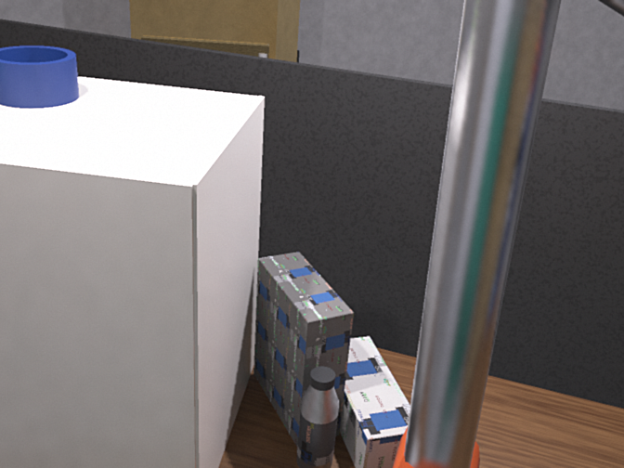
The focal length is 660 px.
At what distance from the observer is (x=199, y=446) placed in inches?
27.99

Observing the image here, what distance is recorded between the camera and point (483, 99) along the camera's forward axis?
0.495 metres

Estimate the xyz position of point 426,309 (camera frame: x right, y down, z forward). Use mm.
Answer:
(105, 69, 604)

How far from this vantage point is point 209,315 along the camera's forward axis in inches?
26.85

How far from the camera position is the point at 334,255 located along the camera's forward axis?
1.439 m

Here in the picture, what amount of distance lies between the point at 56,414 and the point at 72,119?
0.315m

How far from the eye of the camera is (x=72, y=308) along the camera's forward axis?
25.43 inches

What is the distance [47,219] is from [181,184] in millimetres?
135

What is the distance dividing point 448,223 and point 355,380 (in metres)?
0.408

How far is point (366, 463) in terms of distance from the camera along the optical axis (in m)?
0.820

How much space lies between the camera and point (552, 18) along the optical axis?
47.4 cm

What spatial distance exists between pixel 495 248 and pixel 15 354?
1.600 ft

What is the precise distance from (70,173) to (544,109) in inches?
34.72

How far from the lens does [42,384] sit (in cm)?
69.6

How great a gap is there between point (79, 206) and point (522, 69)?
1.278 ft

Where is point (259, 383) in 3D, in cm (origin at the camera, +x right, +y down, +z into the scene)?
(-7.8, 22.1, 98.3)

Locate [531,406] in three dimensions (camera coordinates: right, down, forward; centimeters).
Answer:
(32.6, 25.5, 98.1)

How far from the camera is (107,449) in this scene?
0.725 m
